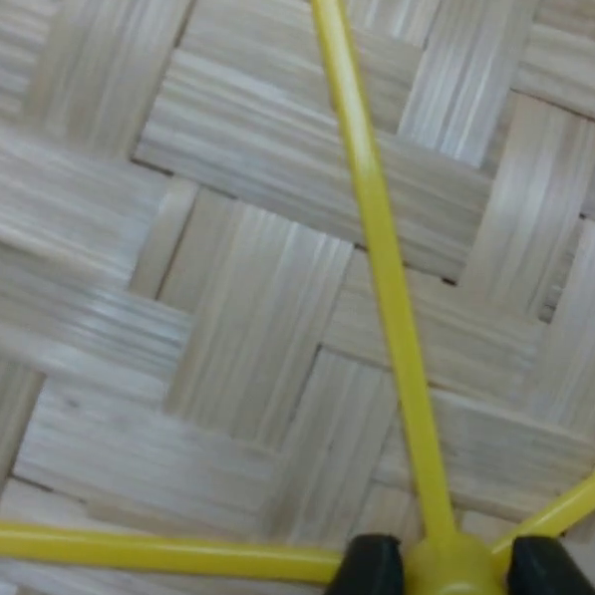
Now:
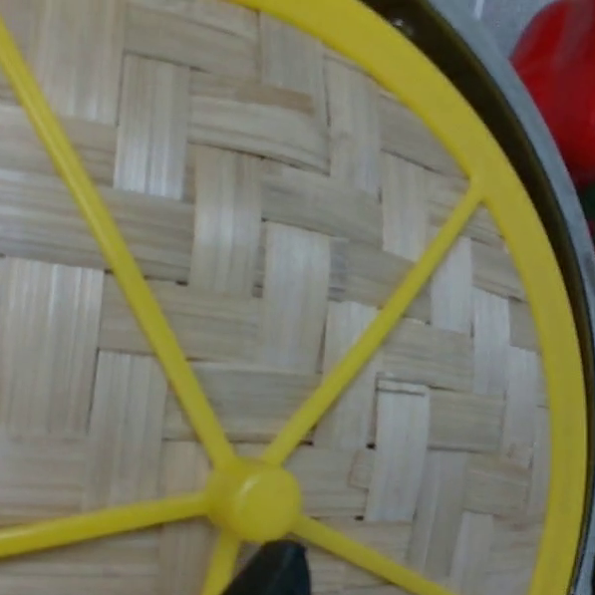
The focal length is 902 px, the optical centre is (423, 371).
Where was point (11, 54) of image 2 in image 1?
out of view
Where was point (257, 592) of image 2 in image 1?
on the gripper
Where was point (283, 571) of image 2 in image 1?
on the gripper
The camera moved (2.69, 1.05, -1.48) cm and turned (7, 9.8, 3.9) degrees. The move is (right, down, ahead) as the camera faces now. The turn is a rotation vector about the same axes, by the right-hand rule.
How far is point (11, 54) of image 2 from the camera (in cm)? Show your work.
In image 1: out of view, so can't triangulate
Depth ~ 14.4 cm
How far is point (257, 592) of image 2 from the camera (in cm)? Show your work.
In image 1: it moves with the camera, so can't triangulate
Depth ~ 9.8 cm
